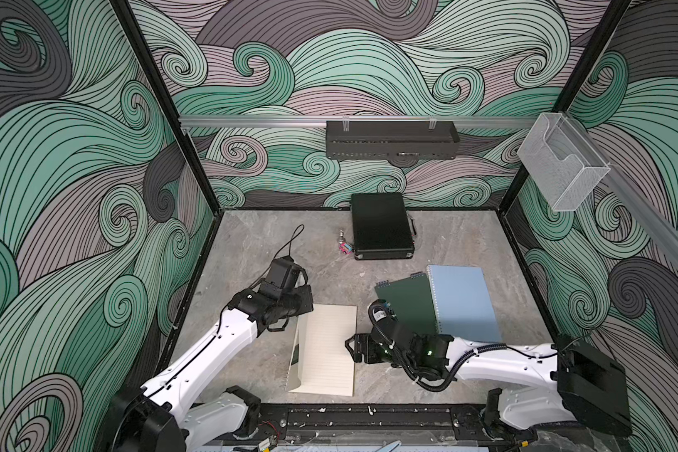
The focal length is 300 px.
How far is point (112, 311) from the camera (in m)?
0.73
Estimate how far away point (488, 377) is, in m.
0.53
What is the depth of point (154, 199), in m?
0.89
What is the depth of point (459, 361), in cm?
53.8
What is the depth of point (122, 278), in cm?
76.8
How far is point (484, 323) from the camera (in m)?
0.91
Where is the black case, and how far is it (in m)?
(380, 222), 1.118 m
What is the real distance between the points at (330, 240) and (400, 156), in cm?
40.9
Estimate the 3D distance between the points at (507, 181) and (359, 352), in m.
0.90
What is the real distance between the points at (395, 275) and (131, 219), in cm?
79.5
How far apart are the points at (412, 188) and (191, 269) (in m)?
0.89
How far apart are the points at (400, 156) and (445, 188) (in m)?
0.37
